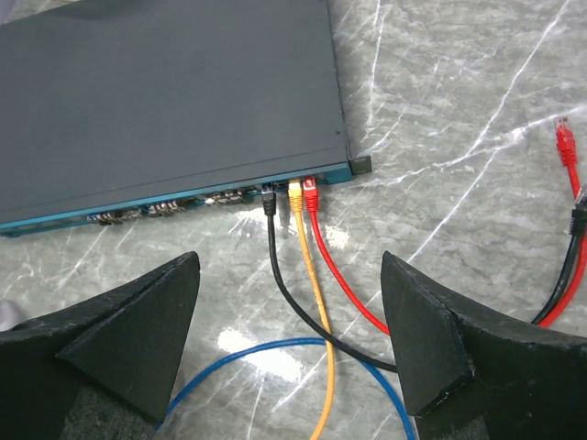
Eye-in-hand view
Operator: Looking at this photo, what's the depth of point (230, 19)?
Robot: 39.9 centimeters or so.
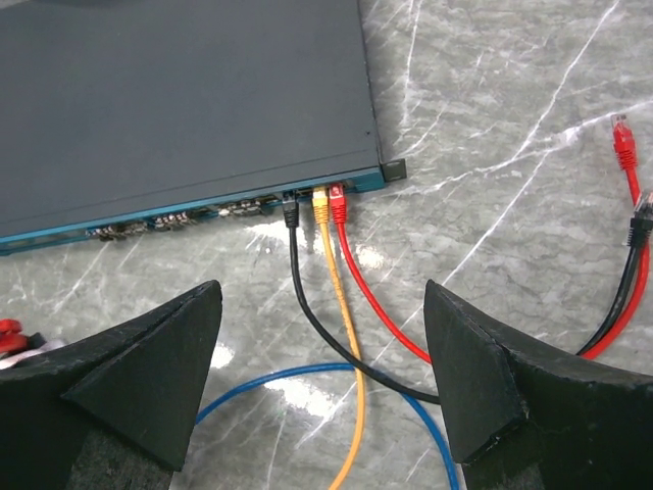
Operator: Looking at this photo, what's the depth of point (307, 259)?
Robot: 37.0 centimeters or so.
